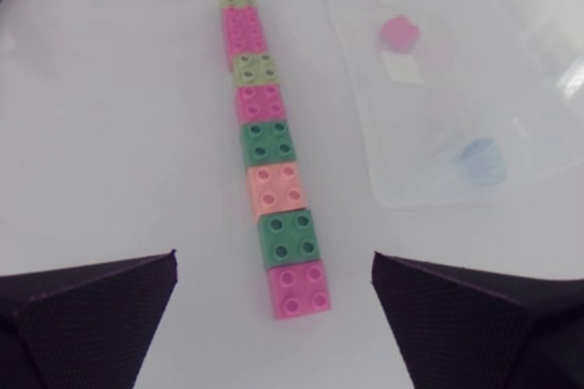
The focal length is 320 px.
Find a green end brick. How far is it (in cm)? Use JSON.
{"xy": [289, 246], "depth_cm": 18.5}
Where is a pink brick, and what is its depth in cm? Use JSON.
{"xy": [299, 289], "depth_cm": 17.6}
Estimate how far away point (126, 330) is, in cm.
6.9
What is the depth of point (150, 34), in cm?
25.9
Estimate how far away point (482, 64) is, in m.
0.33
